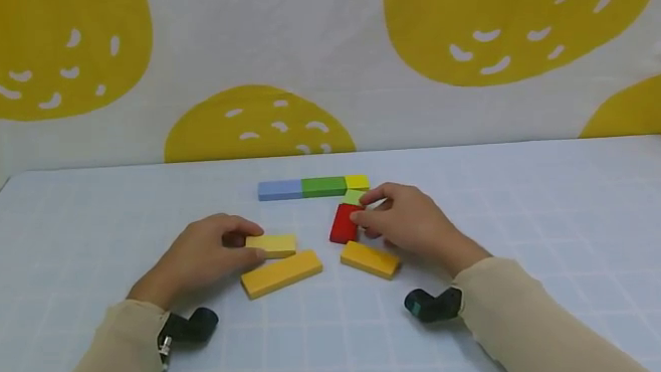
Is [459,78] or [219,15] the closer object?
[219,15]

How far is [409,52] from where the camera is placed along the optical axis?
632 mm

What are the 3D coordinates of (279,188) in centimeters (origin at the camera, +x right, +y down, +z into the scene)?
(-7.1, 0.3, 64.8)

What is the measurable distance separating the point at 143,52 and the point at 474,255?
48.1 cm

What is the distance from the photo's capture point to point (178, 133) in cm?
69.2

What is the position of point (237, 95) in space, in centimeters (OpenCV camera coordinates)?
(-13.5, -14.5, 65.5)

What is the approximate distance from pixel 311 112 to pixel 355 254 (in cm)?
25.2

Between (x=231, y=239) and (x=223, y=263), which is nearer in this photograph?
(x=223, y=263)

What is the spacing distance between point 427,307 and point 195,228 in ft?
0.830

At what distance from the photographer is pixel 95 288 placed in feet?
1.750

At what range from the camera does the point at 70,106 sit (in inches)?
24.74

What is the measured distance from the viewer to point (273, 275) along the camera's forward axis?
537 millimetres

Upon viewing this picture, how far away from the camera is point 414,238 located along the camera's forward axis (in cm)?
51.5

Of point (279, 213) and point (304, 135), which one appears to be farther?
point (304, 135)

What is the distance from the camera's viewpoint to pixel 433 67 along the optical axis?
0.653m

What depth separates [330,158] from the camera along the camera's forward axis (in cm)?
71.7

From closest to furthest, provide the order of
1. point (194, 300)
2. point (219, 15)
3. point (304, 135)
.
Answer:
1. point (194, 300)
2. point (219, 15)
3. point (304, 135)

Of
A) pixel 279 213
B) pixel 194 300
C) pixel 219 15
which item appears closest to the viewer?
pixel 194 300

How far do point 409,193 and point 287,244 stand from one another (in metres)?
0.158

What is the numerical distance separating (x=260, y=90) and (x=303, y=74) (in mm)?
68

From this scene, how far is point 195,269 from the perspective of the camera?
471 millimetres

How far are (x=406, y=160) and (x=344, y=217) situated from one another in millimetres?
174

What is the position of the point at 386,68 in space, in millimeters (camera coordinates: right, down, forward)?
(76, -181, 649)
